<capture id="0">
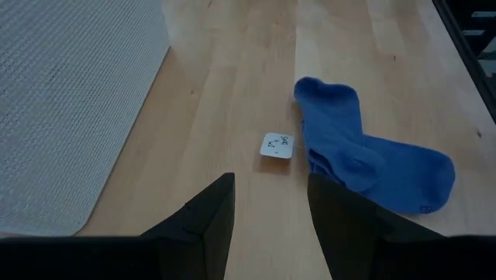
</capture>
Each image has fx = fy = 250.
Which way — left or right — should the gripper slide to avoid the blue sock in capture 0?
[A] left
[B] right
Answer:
[A] left
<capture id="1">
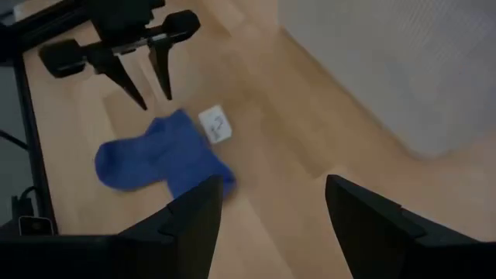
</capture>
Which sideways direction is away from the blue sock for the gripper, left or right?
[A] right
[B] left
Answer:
[A] right
